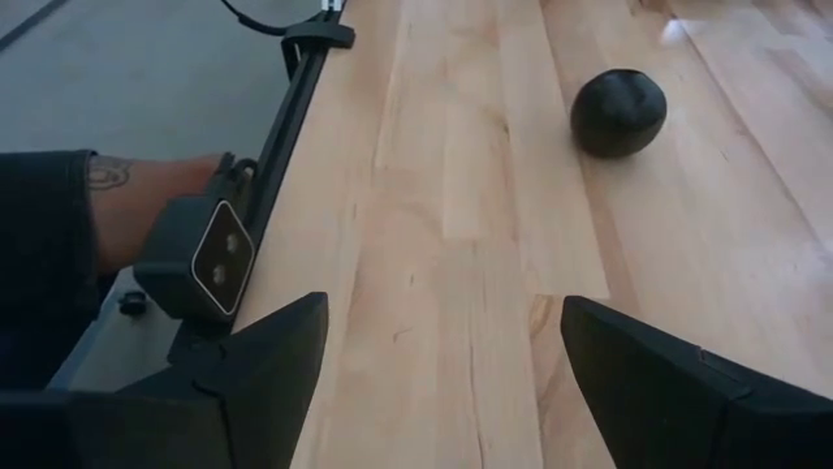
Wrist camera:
Operator: What vertical offset, in the gripper frame, lies between the blackish fruit near (620, 106) and the gripper's approach axis, in centimeters? Tell me briefly.
Robot: Move 4.0 cm up.
Operator: Along the gripper's forward direction, how far do the fingertips have left to the blackish fruit near (620, 106), in centimeters? Tell me briefly.
Robot: That'd be 17.9 cm.
Operator: how far is the blackish fruit near (620, 106) off the gripper centerline, left or right, in centimeters? Tell me briefly.
Robot: Just about 11.8 cm to the right.
